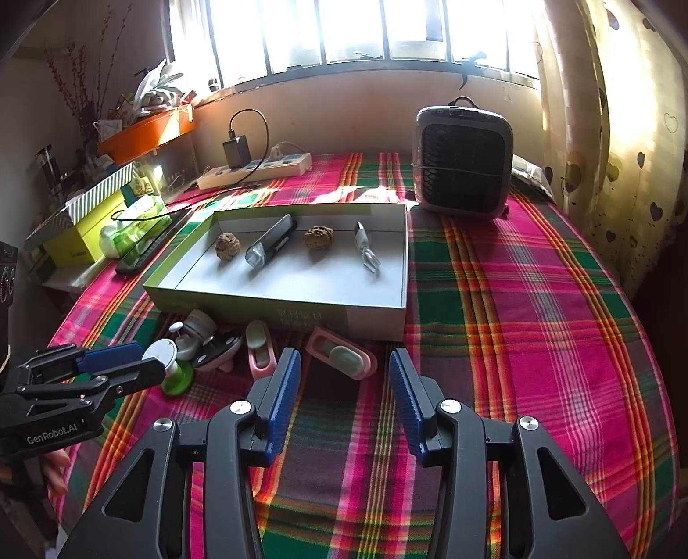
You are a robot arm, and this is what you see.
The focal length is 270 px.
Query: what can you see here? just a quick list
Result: robot grippers, plaid tablecloth, shallow box, power strip, curtain, window
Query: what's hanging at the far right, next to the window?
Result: a pale curtain with hearts
Query: Estimate the distance between the camera and the open box at (x=301, y=309). (in centimetres)
Result: 17.9 cm
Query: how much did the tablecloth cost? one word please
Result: unknown
